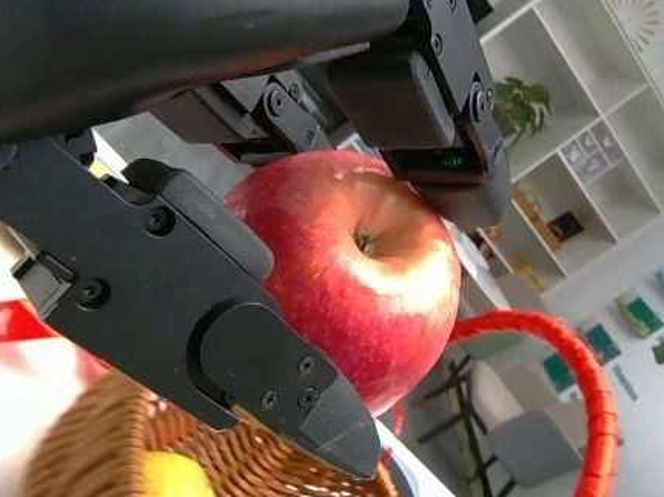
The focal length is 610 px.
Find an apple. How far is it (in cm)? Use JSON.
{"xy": [362, 280], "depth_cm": 13.7}
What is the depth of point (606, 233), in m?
4.033
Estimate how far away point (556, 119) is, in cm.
391.6
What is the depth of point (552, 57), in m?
3.767
